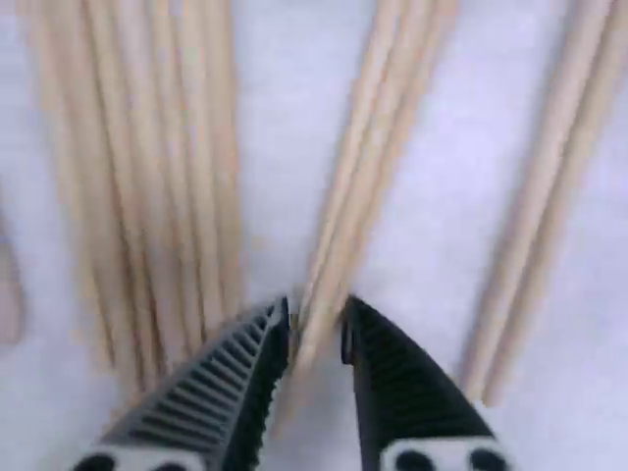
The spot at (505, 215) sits 13 centimeters from the camera.
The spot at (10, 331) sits 14 centimeters from the camera.
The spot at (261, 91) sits 12 centimeters from the camera.
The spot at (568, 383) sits 15 centimeters from the camera.
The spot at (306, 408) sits 15 centimeters from the camera.
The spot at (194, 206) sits 12 centimeters from the camera.
